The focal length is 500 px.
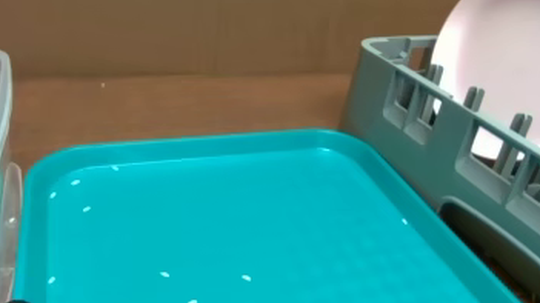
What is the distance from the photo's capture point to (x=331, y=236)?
38.0cm

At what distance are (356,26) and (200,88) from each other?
223mm

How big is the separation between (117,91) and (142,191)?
0.199 meters

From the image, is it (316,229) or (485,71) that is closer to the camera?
(316,229)

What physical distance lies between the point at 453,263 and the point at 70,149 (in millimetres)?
313

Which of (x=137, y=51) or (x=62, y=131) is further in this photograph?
(x=137, y=51)

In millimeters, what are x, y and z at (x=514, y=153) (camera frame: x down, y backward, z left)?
(1, -356, -177)

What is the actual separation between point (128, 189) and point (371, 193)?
20.4 centimetres

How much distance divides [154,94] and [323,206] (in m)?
0.256

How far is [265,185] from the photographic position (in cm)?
42.6

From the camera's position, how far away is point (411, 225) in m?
0.403

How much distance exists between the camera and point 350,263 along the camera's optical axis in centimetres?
35.6

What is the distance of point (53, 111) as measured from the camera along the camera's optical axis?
503mm

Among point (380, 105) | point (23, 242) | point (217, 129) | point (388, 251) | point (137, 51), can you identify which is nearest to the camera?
point (23, 242)

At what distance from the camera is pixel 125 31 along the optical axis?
0.570 m

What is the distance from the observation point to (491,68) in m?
0.469

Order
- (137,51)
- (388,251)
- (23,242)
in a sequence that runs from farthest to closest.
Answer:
(137,51) → (388,251) → (23,242)

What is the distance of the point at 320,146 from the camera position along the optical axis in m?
0.488

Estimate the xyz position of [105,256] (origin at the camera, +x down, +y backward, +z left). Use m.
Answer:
(0.070, -0.337, 0.110)

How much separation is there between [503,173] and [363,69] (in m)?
0.167

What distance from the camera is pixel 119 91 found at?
1.837ft

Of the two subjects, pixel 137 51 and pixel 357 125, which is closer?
pixel 357 125

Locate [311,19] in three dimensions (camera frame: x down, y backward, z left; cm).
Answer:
(-16.7, -62.9, -5.2)
